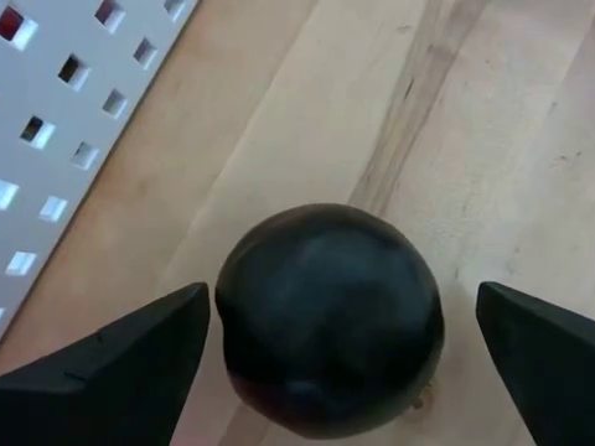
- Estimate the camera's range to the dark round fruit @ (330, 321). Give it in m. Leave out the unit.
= 0.084
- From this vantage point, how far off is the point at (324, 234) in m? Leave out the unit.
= 0.090
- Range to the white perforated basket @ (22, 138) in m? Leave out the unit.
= 0.112
